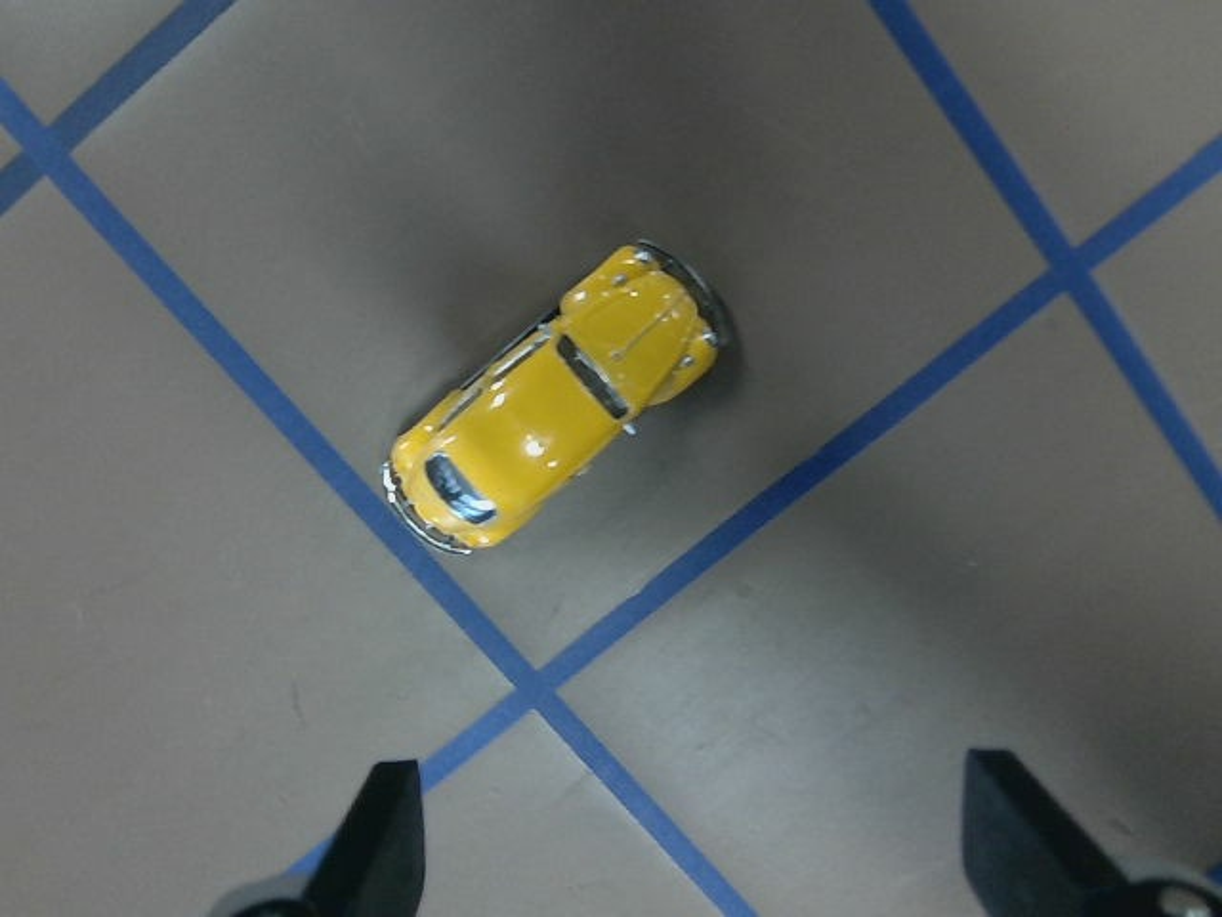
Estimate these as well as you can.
### I'm curious how long the yellow beetle car is. Use millimeters. Roughly is fine. Just the number.
129

